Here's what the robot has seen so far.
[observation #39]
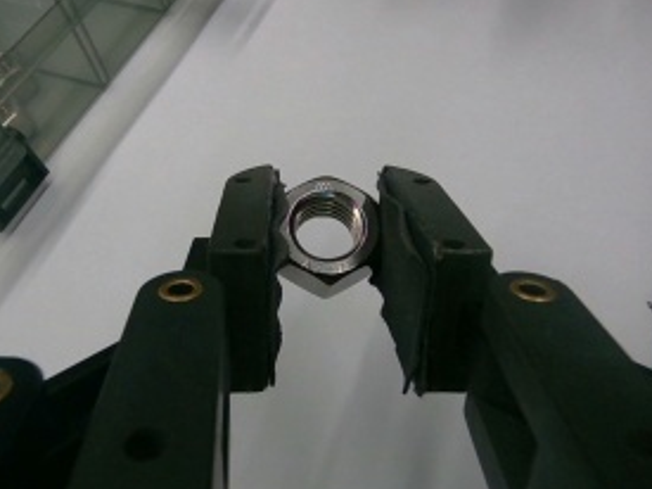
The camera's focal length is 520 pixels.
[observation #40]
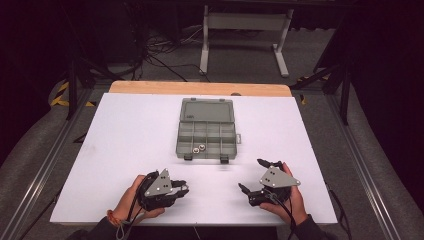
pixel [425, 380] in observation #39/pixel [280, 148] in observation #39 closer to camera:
pixel [425, 380] in observation #39
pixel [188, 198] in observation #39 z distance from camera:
17 cm
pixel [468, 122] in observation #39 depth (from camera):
18 cm
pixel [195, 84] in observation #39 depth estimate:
20 cm
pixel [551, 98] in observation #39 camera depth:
19 cm
